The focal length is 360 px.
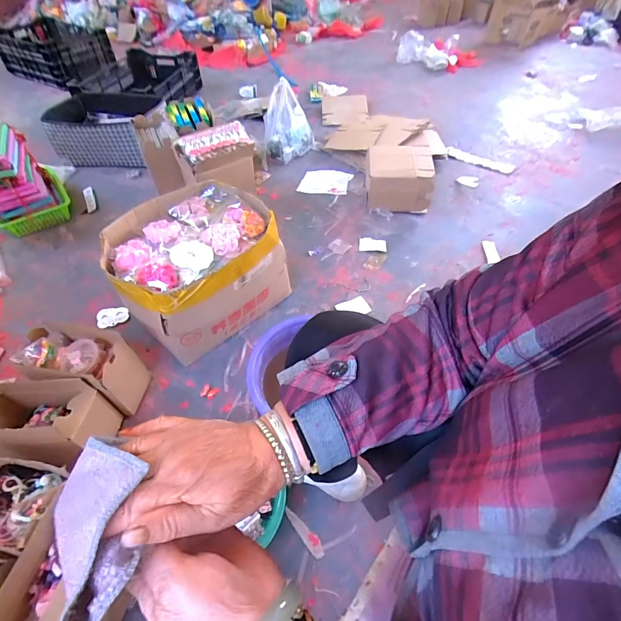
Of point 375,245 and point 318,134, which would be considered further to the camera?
point 318,134

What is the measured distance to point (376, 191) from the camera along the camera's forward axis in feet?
4.209

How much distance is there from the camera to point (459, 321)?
31.0 cm

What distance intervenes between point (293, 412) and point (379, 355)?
0.090 metres

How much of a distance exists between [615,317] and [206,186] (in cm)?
99.7

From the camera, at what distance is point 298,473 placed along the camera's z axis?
28.3 cm

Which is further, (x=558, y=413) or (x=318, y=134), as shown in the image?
(x=318, y=134)

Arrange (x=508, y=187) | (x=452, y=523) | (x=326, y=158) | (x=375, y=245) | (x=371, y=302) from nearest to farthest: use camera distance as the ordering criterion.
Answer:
(x=452, y=523), (x=371, y=302), (x=375, y=245), (x=508, y=187), (x=326, y=158)

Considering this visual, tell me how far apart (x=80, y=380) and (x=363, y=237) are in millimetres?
917

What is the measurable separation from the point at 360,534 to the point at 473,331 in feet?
1.747

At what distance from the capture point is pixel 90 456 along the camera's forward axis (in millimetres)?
264

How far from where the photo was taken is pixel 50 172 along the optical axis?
1444mm

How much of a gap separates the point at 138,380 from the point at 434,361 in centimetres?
73.6

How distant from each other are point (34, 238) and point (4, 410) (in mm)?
801

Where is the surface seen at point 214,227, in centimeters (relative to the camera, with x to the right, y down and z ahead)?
(-23.0, -19.8, 86.1)

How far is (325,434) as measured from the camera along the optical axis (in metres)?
0.284

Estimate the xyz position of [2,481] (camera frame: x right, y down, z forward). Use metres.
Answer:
(-0.504, 0.279, 0.587)

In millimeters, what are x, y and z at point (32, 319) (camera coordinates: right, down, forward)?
(-814, 25, 1053)

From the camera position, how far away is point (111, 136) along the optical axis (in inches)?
61.89

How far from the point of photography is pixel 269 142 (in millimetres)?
1622

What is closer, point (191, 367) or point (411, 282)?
point (191, 367)

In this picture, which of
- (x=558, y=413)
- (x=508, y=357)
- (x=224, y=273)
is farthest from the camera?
(x=224, y=273)

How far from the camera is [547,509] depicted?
179mm
